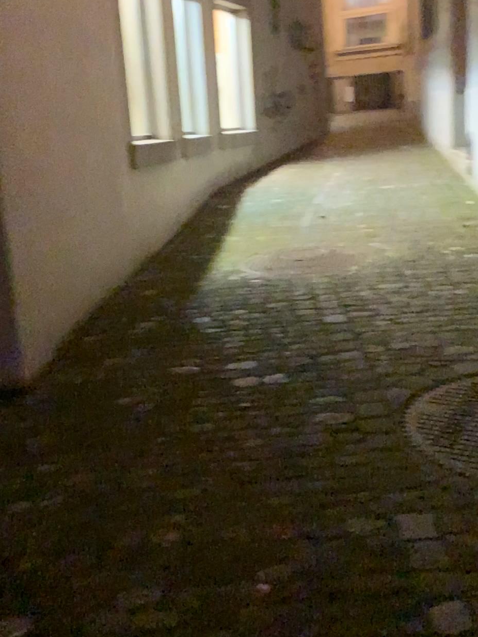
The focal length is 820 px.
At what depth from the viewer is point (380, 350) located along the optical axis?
3.12 metres

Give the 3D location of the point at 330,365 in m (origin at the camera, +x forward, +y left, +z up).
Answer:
(3.02, -0.33, -0.17)

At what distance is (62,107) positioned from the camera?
3.64 m

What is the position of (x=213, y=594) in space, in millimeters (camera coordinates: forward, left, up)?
(1865, 57, -622)

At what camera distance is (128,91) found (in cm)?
471

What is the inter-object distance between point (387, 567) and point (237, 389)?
1113mm

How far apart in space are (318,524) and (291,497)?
0.15 meters

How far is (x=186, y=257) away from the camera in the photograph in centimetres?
485

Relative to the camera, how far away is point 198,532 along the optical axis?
212 cm

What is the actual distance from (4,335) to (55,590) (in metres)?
1.36

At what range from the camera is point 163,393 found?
297 cm

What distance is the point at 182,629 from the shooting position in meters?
1.76

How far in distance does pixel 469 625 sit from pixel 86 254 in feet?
8.80

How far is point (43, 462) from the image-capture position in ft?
8.42

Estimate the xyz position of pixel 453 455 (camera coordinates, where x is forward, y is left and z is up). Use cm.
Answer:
(237, -61, -39)

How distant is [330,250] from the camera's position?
4.69m

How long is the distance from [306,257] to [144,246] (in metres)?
1.02
